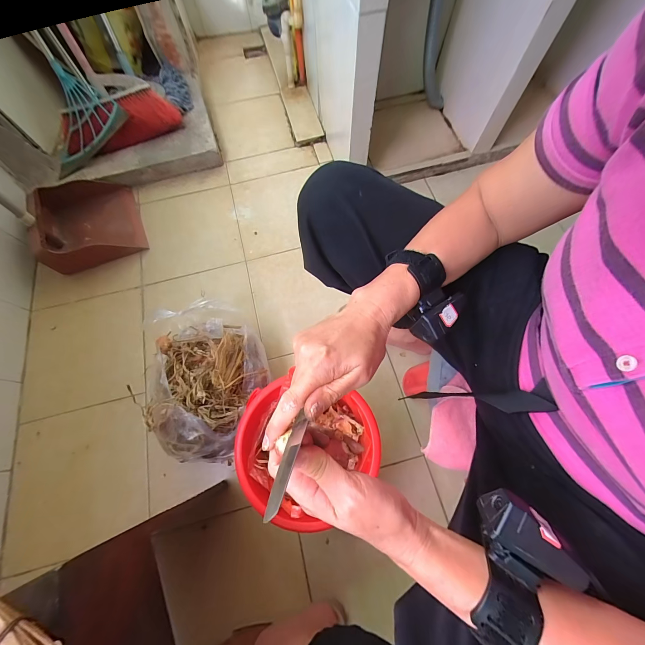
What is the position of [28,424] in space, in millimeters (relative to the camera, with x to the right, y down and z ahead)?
(-690, 240, 653)

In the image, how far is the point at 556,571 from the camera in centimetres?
19.6

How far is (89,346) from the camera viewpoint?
725 millimetres

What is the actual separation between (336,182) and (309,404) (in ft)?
0.882

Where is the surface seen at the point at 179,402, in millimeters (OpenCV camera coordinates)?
(-270, 151, 525)

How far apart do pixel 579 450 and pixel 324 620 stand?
0.515 meters

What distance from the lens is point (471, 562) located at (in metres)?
0.203

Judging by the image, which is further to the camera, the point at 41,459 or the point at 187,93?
the point at 187,93

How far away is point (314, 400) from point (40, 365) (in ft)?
2.835

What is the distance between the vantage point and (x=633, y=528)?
262 mm

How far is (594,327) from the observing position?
18.7cm

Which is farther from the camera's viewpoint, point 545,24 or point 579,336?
point 545,24

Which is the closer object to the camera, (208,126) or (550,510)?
(550,510)

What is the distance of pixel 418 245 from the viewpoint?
29.8 centimetres

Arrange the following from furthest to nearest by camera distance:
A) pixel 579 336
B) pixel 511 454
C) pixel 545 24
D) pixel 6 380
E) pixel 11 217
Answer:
pixel 11 217 > pixel 6 380 > pixel 545 24 > pixel 511 454 > pixel 579 336

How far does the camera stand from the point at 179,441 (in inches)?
20.95

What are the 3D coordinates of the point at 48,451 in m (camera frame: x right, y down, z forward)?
(-0.631, 0.296, 0.639)

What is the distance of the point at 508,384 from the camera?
1.027ft

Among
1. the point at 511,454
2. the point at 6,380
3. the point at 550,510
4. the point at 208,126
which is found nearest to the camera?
the point at 550,510

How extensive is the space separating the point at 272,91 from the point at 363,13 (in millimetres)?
753

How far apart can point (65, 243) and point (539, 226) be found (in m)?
1.140

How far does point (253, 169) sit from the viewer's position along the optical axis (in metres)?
0.929

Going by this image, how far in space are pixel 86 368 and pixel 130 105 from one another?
77.8 centimetres
